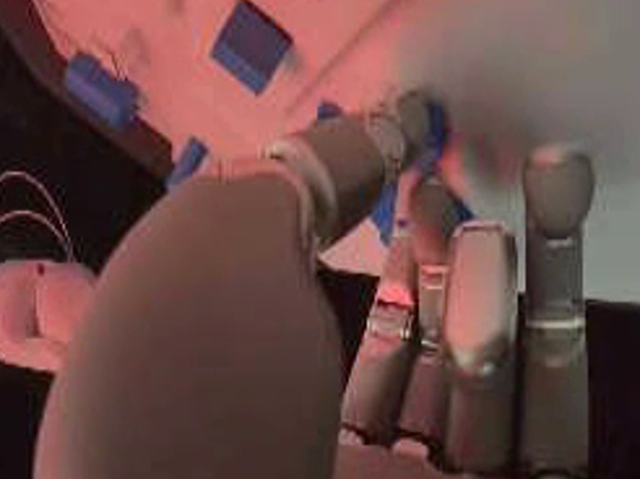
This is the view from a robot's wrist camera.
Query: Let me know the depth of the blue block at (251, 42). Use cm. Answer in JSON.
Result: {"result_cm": 10.9}
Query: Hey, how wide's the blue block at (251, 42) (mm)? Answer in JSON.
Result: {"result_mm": 20}
